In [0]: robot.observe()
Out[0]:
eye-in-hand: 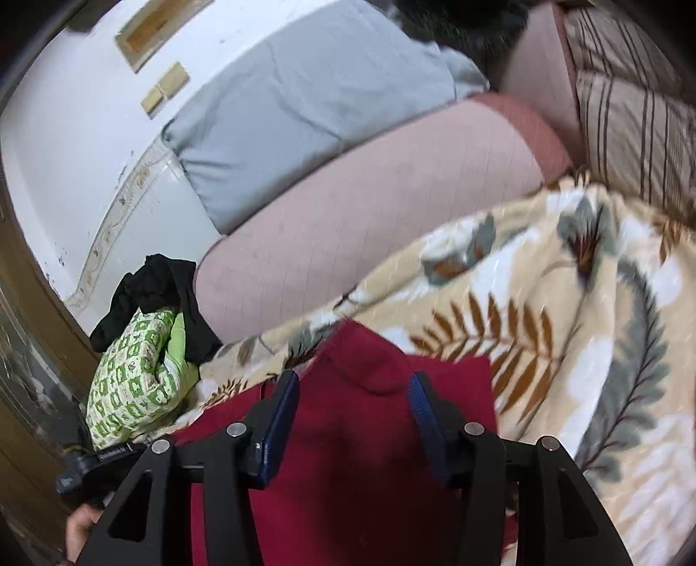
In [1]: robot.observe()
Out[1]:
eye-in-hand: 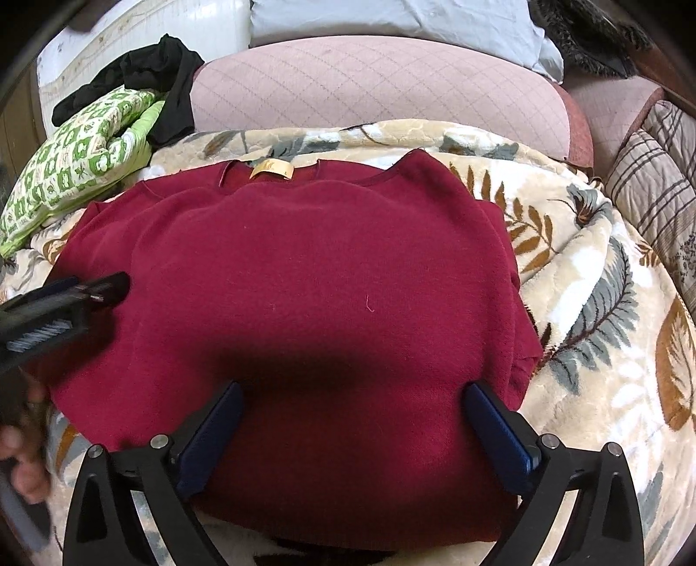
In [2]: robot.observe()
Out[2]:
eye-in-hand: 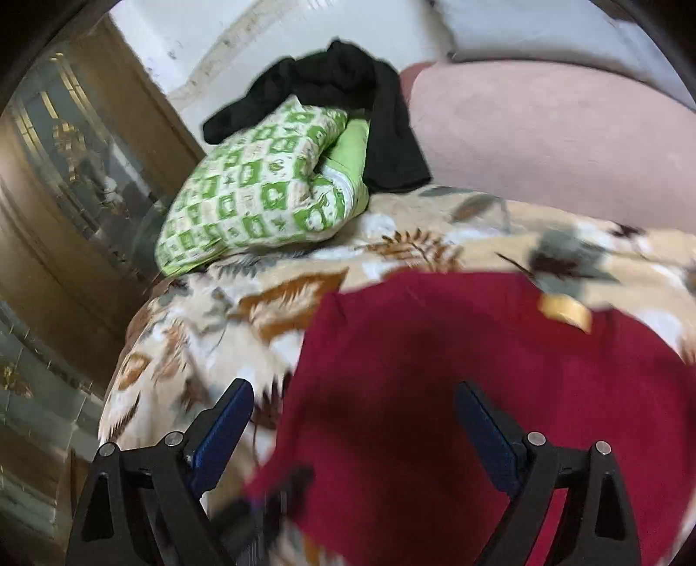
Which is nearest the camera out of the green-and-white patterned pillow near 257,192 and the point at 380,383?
the point at 380,383

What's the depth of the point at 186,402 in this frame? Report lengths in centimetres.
30.1 centimetres

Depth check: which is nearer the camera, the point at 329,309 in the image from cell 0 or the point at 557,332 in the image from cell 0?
the point at 557,332 in the image from cell 0

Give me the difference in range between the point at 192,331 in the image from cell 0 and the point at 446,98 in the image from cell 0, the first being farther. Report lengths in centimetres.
11.0 centimetres

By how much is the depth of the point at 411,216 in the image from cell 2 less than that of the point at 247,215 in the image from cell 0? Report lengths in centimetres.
14.7 centimetres

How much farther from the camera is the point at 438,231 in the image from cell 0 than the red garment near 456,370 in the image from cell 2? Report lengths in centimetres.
13.5 centimetres

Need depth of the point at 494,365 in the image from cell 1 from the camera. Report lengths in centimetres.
10.0 centimetres

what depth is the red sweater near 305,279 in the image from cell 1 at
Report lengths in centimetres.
11.6 centimetres

